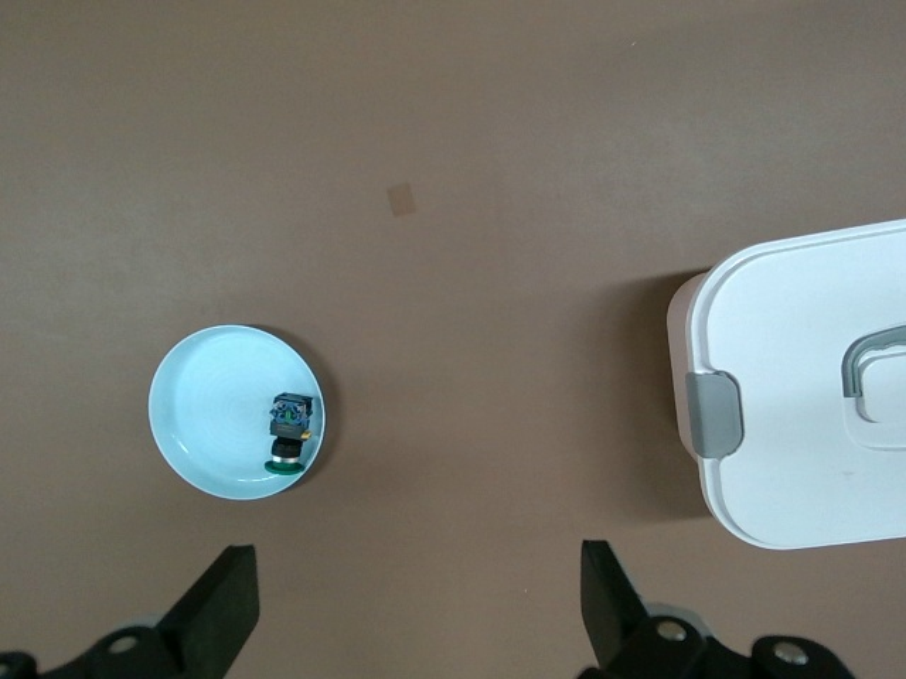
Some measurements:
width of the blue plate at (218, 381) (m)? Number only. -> 0.19
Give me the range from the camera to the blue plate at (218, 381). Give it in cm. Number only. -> 58
